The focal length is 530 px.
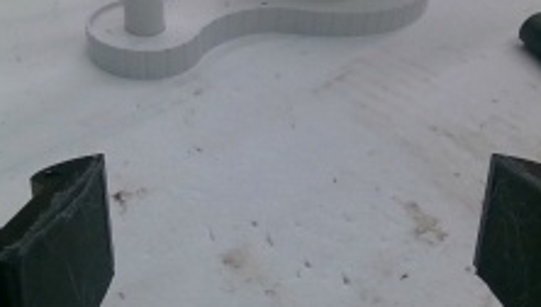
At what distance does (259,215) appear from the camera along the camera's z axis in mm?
200

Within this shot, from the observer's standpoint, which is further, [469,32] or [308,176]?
[469,32]

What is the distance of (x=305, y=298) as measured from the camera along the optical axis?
0.572 feet

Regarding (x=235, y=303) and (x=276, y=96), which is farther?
(x=276, y=96)

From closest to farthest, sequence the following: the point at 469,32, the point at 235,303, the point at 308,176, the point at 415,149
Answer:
the point at 235,303 → the point at 308,176 → the point at 415,149 → the point at 469,32

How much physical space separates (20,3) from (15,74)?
0.245ft

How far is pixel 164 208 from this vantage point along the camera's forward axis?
198 mm

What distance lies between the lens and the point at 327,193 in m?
0.21

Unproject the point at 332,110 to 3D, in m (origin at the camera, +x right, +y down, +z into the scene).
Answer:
(0.029, -0.020, 0.256)

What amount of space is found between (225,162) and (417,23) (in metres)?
0.18

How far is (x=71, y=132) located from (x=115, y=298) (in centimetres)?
8.8

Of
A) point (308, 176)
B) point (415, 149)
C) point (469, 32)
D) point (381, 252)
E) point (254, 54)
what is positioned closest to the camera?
point (381, 252)

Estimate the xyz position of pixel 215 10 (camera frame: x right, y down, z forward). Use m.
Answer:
(-0.030, -0.077, 0.292)

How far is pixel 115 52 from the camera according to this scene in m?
0.25

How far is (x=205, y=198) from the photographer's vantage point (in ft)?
0.67

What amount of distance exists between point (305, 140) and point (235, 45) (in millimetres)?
84

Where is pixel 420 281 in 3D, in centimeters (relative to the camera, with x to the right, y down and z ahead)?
(5.2, 4.5, 18.5)

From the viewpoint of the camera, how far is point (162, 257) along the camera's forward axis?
0.593 ft

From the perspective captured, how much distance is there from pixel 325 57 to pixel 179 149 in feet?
0.36

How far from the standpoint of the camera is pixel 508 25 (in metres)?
0.35

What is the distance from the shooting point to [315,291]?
0.581ft

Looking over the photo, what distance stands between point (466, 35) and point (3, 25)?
10.53 inches
